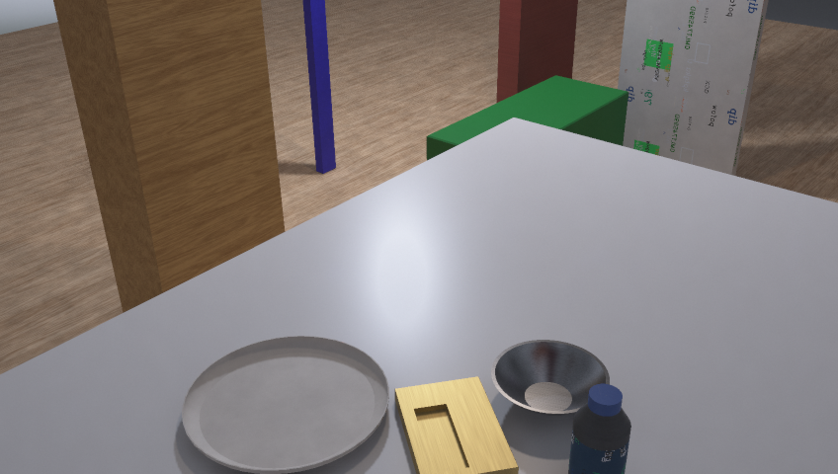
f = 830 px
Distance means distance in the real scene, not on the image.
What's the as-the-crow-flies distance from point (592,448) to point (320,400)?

30.8 cm

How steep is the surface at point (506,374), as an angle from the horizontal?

43 degrees

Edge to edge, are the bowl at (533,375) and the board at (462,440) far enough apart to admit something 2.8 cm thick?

No

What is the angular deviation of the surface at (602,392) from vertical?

90 degrees

